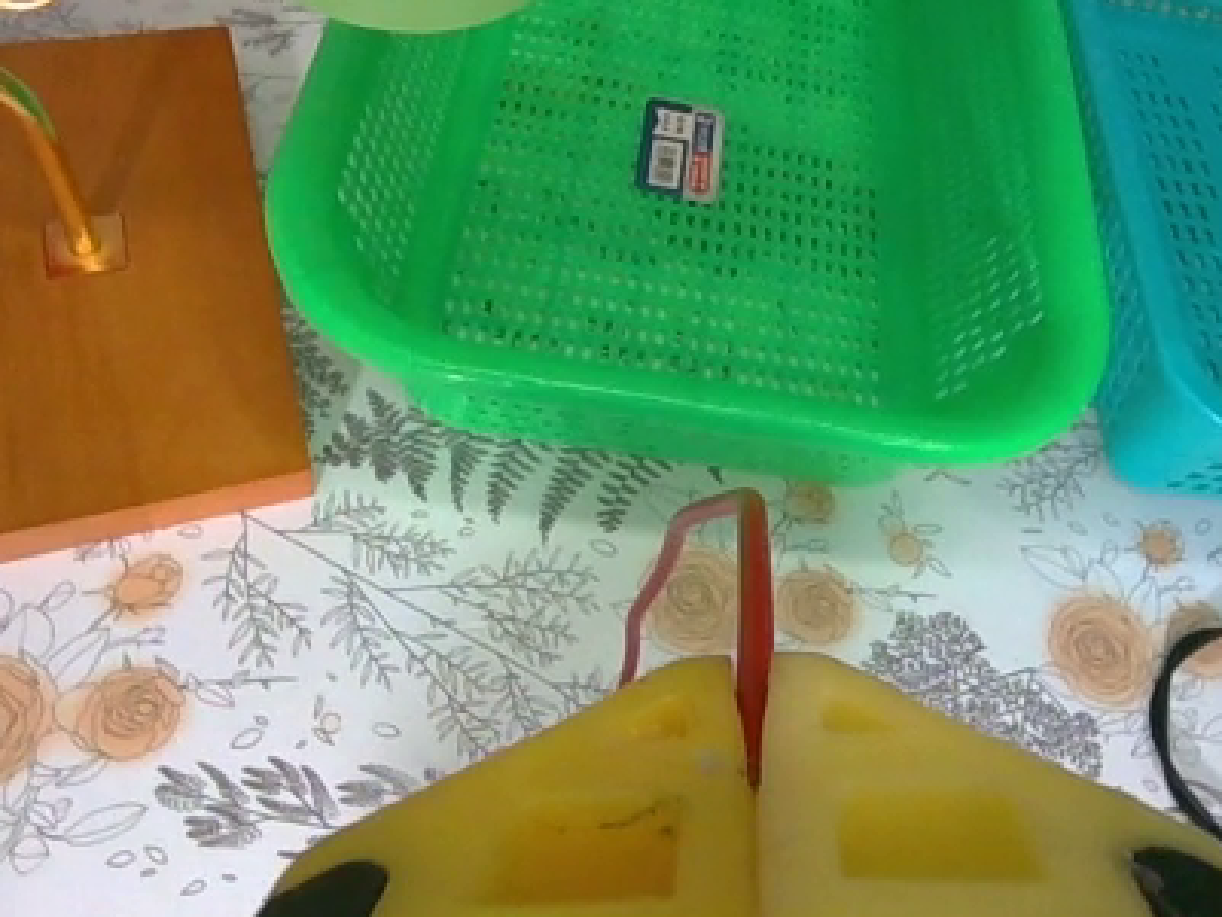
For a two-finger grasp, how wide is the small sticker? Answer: 1.4 inches.
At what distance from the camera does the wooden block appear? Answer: 14.9 inches.
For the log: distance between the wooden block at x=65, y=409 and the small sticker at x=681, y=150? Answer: 10.0 inches.
